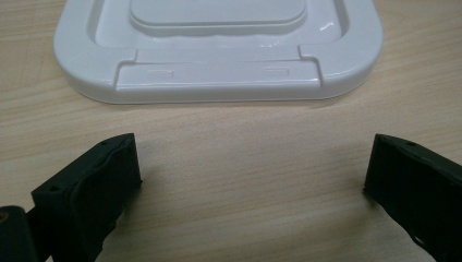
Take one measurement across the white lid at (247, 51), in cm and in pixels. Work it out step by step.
True size ≈ 15.7 cm
Opposite edges: (55, 51), (379, 51)
Size in the image = 379 - 55 = 324 px
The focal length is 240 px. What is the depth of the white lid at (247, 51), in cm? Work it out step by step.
Distance from the camera = focal length × true size / size in the image = 240 × 15.7 / 324 = 11.6 cm
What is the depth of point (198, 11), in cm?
12.8
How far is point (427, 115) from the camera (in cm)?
11.3
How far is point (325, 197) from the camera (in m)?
0.097
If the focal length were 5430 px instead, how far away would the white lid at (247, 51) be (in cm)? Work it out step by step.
Distance from the camera = focal length × true size / size in the image = 5430 × 15.7 / 324 = 263.1 cm
